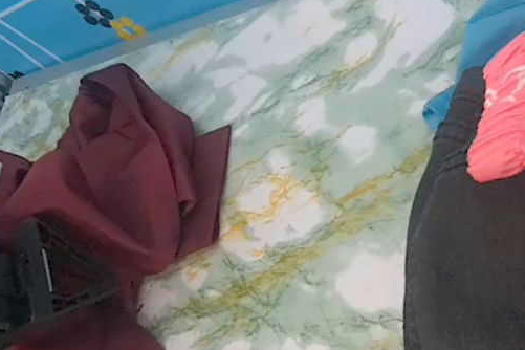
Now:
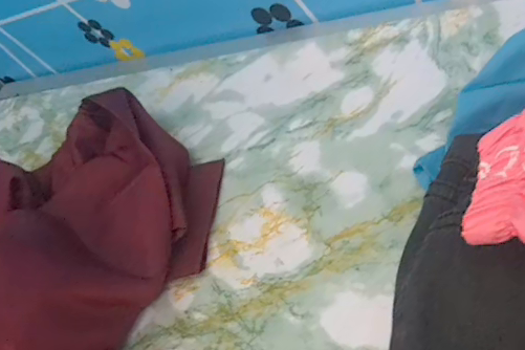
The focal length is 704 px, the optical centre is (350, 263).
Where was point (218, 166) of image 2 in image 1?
[223, 135]
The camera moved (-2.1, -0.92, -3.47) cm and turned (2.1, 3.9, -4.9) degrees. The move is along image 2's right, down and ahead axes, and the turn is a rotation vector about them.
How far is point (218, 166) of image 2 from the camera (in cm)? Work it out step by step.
In image 1: (223, 135)
Lens distortion: small, but non-square pixels can throw off triangulation
Depth by eye ≈ 57.9 cm
